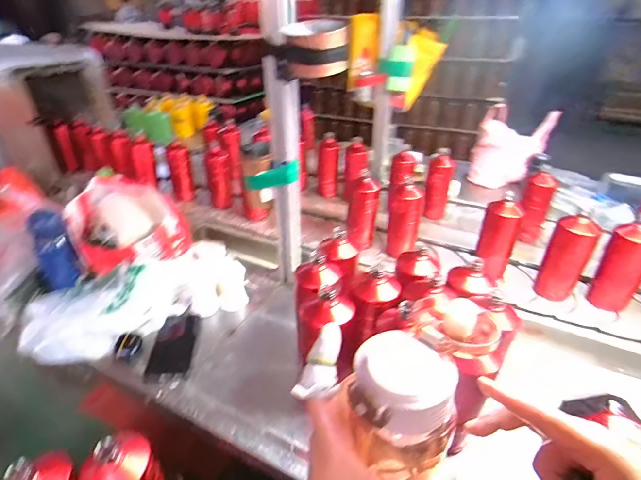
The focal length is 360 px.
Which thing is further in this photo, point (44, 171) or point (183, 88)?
point (183, 88)

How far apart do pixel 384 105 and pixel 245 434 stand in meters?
1.099

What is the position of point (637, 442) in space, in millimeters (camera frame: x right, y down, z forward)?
(384, 246, 438)

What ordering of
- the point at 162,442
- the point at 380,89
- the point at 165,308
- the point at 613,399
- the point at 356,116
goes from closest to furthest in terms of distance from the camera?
the point at 613,399 < the point at 165,308 < the point at 162,442 < the point at 380,89 < the point at 356,116

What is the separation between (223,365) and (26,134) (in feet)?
3.730

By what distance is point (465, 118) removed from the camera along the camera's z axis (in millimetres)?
1919

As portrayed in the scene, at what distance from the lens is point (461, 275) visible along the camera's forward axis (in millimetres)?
634

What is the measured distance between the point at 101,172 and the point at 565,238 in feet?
3.695

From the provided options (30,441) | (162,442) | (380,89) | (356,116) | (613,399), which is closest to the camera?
(613,399)

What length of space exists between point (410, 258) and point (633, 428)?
0.374 meters

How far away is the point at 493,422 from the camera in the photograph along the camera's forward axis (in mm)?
299

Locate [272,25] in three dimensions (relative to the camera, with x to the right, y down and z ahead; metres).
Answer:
(-0.080, -0.356, 0.601)

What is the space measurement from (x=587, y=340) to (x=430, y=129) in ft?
5.247

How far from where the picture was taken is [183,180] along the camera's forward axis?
1.211 m

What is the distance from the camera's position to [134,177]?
1274 mm

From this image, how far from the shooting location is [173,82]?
241.6 centimetres

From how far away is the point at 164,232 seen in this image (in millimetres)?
795

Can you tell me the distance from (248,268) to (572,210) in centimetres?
116.5

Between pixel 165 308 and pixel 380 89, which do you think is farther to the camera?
pixel 380 89

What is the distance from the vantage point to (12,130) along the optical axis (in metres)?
1.180

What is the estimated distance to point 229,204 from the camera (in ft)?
3.894

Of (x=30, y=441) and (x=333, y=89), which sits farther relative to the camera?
(x=333, y=89)

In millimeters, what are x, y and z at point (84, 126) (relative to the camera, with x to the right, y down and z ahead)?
(-936, -449, 1434)
